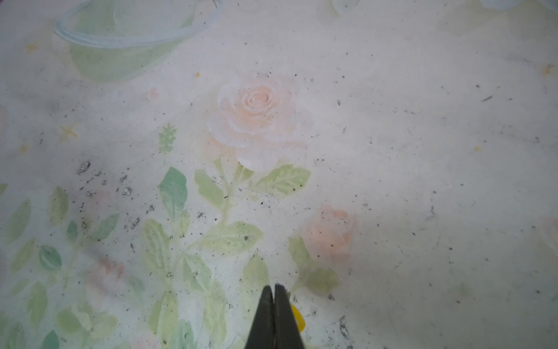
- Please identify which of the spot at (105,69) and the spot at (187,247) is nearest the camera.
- It looks like the spot at (187,247) is nearer.
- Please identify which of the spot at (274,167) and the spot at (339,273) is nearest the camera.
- It looks like the spot at (339,273) is nearer.
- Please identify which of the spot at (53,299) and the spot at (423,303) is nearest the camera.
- It looks like the spot at (423,303) is nearer.
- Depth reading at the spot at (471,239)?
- Somewhere near 158 mm.
